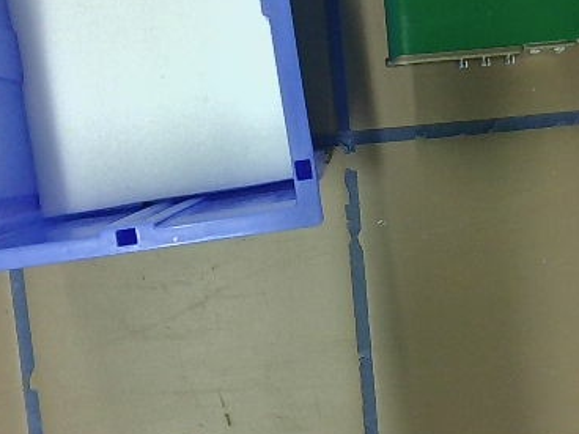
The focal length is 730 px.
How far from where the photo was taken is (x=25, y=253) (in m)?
0.40

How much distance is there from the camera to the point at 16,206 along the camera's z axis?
1.546ft

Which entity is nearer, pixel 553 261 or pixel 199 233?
pixel 199 233

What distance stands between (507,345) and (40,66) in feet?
1.23

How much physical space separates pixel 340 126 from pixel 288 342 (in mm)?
162

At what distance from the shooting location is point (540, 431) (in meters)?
0.53

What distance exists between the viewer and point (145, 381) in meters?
0.56

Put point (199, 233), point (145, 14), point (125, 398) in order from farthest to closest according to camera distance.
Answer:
point (125, 398) > point (145, 14) > point (199, 233)

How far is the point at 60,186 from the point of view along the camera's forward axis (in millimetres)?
498

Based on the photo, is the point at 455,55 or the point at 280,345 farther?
the point at 280,345

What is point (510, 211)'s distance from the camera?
0.51 metres

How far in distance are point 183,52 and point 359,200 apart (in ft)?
0.52

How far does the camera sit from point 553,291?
0.52 metres

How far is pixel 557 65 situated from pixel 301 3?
0.611 ft

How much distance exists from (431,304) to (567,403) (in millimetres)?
126

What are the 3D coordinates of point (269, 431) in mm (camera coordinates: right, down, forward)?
(-14, 159, 551)

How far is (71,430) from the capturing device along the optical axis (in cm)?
56.5

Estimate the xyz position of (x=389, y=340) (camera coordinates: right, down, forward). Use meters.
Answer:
(0.073, 0.091, 0.533)

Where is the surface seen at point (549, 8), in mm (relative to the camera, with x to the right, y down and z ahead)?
(156, -125, 420)

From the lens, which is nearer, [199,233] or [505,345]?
[199,233]

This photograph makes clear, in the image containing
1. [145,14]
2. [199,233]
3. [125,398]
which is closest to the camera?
[199,233]

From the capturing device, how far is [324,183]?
1.715 feet

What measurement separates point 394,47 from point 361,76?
0.246 feet
